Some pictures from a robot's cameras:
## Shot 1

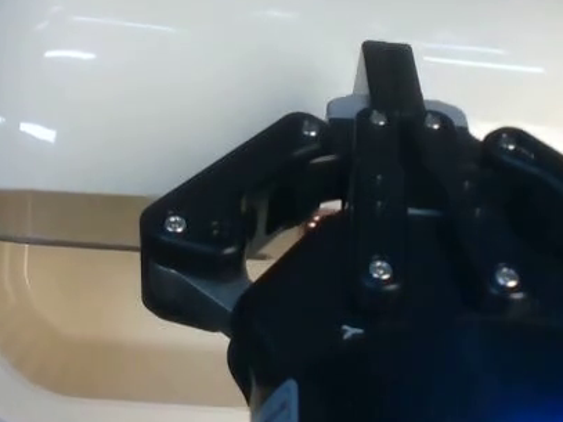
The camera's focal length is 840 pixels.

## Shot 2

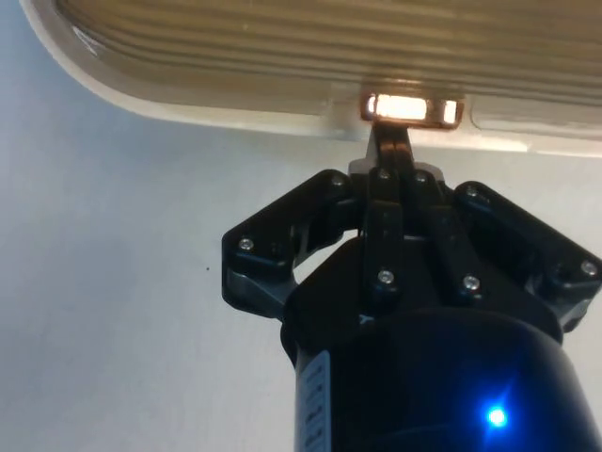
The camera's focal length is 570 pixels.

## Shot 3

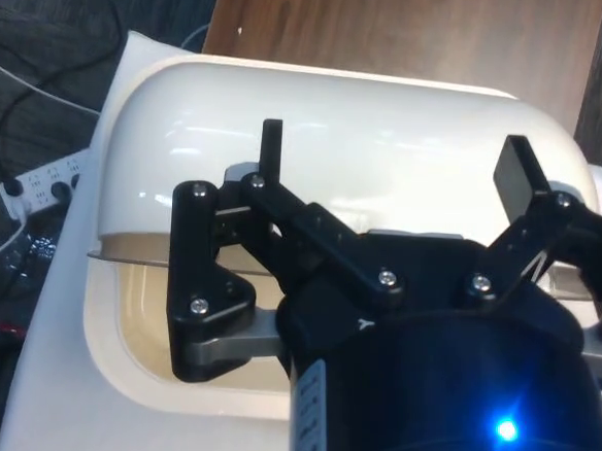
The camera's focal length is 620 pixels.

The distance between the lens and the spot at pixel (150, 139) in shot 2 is 42.6 centimeters.
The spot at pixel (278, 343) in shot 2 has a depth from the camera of 48.6 centimeters.
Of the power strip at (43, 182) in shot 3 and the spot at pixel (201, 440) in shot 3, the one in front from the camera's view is the spot at pixel (201, 440) in shot 3.
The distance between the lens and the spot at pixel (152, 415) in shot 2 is 49.8 centimeters.
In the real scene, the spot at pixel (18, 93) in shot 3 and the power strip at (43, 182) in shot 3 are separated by 21.8 centimeters, point to point.
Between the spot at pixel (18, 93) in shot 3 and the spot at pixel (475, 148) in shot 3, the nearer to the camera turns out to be the spot at pixel (475, 148) in shot 3.
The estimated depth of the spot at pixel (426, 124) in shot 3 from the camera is 39.4 centimeters.
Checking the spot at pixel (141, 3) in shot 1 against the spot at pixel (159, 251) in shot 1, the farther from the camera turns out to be the spot at pixel (141, 3) in shot 1.
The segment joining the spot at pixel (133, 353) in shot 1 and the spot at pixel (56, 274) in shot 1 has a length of 7.2 centimeters.
